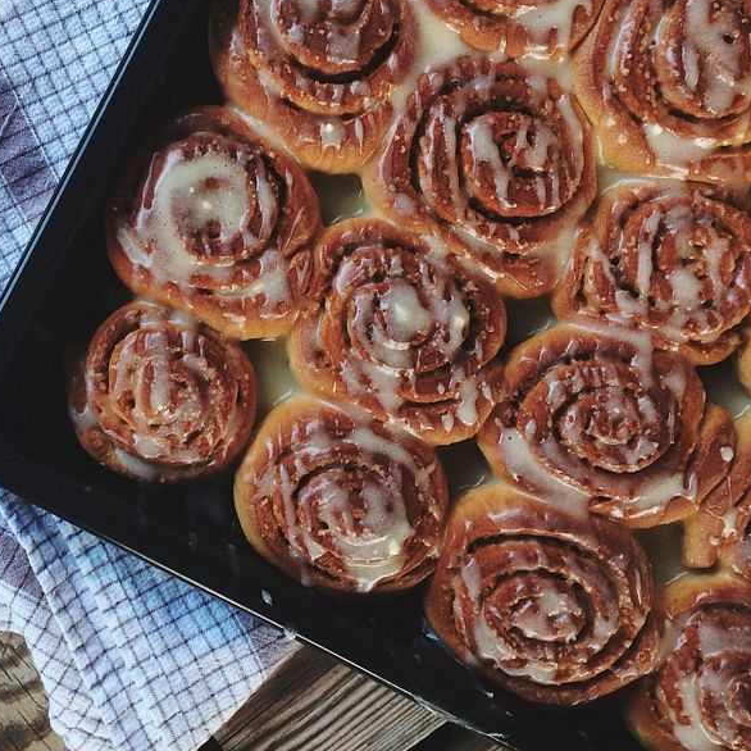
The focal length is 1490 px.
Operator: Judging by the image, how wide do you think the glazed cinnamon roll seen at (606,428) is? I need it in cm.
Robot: 8.0 cm.
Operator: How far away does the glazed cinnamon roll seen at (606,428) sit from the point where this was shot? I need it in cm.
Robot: 51.3 cm.
